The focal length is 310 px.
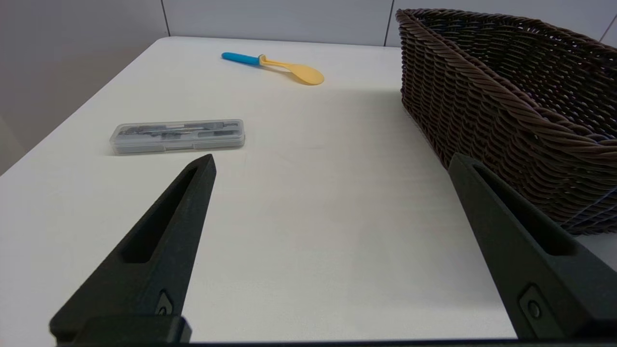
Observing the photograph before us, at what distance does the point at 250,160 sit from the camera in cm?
30.7

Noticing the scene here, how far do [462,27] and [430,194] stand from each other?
239 mm

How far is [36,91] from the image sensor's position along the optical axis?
2.098 ft

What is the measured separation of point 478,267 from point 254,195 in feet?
0.607

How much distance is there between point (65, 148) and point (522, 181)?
40.4 cm

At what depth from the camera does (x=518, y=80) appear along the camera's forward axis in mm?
403

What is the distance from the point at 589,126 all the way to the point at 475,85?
20.5 centimetres

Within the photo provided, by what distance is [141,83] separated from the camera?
1.387 ft

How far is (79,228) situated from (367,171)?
24.5 centimetres

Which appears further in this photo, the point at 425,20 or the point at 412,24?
the point at 425,20

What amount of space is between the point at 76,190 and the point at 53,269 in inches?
3.20

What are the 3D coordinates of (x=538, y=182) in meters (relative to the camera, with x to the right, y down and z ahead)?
(0.147, 0.003, 0.201)

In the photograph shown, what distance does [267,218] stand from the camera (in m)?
0.252

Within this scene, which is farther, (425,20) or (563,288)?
(425,20)

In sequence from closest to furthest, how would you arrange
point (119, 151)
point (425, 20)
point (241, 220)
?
point (241, 220)
point (119, 151)
point (425, 20)

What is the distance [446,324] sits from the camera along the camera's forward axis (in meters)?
0.194

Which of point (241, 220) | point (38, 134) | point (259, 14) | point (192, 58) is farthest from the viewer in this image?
point (38, 134)

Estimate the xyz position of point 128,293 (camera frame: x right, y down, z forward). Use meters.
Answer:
(-0.039, 0.024, 0.065)

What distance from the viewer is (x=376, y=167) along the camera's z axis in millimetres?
309

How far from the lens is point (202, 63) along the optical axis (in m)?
0.486

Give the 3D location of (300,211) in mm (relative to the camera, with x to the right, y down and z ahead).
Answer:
(-11, 28, 259)

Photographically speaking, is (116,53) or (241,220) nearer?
(241,220)

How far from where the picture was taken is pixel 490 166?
0.787ft
